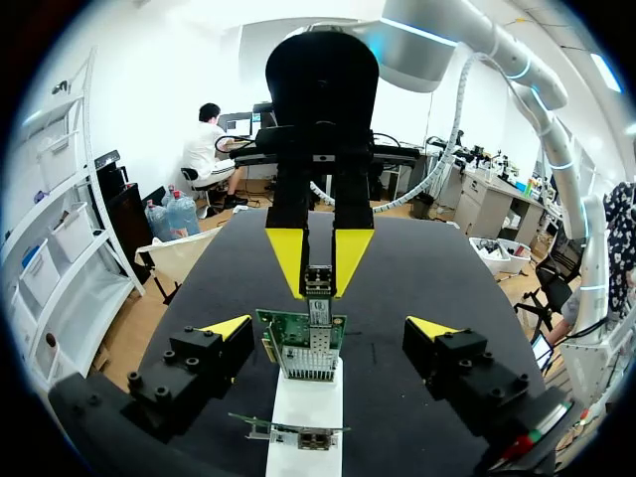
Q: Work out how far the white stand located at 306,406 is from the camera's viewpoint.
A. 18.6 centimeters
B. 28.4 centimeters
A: A
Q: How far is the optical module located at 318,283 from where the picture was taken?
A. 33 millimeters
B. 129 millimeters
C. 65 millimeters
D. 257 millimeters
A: B
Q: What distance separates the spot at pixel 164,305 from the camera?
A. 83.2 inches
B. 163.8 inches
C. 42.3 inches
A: C
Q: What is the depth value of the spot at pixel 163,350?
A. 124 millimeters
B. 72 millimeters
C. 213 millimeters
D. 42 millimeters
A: C
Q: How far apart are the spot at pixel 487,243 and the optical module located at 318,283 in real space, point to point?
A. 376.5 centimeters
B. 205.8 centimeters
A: B
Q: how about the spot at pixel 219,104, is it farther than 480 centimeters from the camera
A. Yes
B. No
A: B
